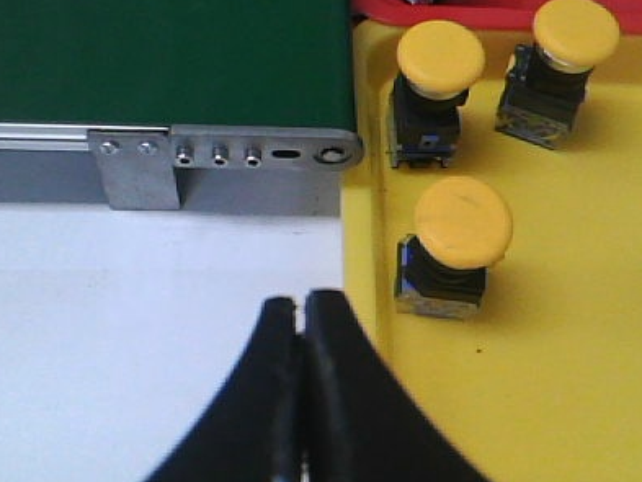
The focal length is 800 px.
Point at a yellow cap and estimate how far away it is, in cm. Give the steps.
Position in the image: (463, 221)
Edges: (415, 223), (512, 223)
Span in pixels = 512 - 415 = 97 px
True span ≈ 3.6 cm
Distance from the camera = focal length · true span / span in pixels = 800 · 3.6 / 97 = 29.7 cm
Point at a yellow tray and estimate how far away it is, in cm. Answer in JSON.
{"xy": [634, 384], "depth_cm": 34.7}
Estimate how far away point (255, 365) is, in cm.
9.1
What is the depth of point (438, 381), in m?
0.35
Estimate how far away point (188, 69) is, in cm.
34.1
